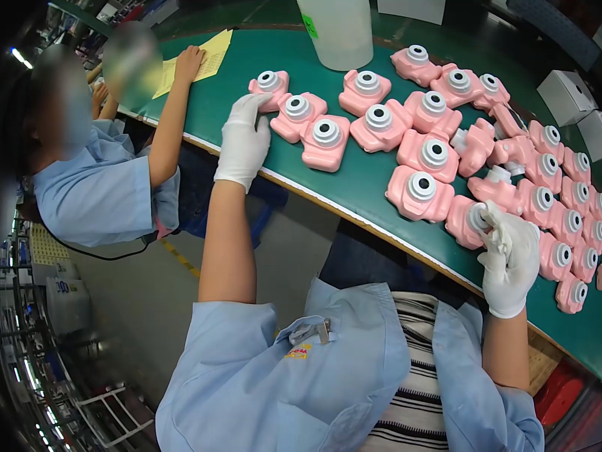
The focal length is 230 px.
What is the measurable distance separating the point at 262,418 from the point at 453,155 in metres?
0.350

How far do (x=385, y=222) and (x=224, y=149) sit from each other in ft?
0.808

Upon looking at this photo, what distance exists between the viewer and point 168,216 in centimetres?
59.1

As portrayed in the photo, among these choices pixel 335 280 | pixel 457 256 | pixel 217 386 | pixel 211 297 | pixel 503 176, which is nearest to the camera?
pixel 217 386

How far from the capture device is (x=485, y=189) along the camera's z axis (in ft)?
0.666

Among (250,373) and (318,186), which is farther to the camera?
(318,186)

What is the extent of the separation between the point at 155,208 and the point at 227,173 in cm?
37.8

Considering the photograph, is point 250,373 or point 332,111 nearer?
point 250,373

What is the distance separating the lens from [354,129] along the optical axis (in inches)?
11.28

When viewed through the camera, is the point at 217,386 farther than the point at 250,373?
No

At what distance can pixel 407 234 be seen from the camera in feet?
0.909

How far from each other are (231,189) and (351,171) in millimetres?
164

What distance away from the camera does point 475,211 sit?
20.7 cm

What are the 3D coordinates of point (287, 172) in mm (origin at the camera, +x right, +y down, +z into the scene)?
(-20, -78, 333)

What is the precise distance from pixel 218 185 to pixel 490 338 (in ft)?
1.465

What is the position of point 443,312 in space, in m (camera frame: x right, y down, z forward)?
(0.206, 0.124, 0.272)

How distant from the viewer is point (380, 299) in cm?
30.1

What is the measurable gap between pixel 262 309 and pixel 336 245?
0.256m

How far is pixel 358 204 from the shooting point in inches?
11.69

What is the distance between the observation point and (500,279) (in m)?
0.163

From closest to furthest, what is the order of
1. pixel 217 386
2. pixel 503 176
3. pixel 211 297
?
pixel 217 386 → pixel 503 176 → pixel 211 297

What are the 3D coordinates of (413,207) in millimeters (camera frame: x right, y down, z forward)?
(129, -23, 243)

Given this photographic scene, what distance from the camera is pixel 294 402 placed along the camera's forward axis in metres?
0.147
